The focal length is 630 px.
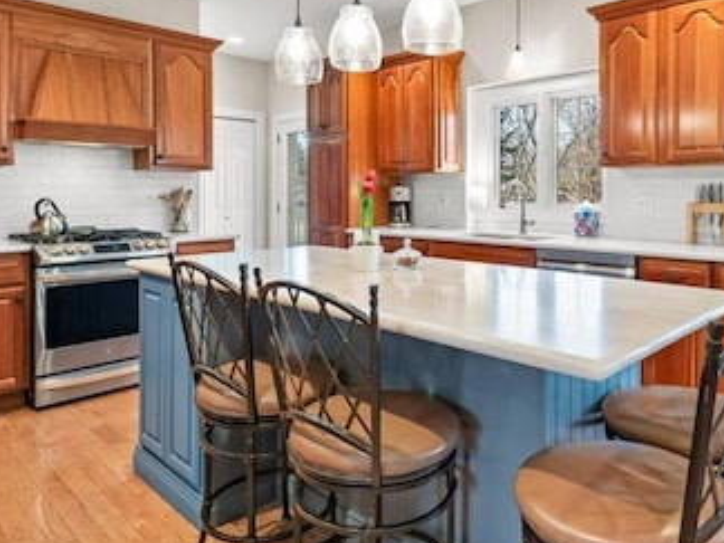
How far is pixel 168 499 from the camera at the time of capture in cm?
273

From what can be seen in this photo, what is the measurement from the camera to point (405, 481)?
62.1 inches

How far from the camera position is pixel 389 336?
2.08m

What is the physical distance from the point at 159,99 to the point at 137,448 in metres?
2.53

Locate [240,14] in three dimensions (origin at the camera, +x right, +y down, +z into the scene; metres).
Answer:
(-1.02, -2.19, 5.29)

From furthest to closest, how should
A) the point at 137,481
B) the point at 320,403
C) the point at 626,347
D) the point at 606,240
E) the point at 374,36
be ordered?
the point at 606,240 > the point at 137,481 > the point at 374,36 > the point at 320,403 > the point at 626,347

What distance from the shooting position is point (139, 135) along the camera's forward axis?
4.45m

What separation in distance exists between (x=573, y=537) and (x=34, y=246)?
3.48 meters

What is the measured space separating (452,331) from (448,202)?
3839mm

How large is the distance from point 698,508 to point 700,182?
3085mm

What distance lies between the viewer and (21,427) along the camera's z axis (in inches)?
143

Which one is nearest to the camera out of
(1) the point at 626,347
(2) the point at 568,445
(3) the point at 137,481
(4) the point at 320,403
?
(1) the point at 626,347

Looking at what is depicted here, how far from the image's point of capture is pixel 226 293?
6.91 ft

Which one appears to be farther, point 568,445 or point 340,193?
point 340,193

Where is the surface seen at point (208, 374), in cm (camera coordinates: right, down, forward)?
(-47, 31, 211)

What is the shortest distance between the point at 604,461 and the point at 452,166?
12.2ft

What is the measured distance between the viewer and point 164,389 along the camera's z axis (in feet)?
8.98

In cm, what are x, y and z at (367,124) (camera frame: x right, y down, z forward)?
(6, -126, 526)

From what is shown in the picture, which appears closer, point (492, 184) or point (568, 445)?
point (568, 445)

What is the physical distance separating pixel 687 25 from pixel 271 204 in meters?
4.97

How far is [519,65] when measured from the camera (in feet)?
12.9

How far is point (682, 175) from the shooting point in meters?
3.66

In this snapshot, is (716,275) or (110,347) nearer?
(716,275)
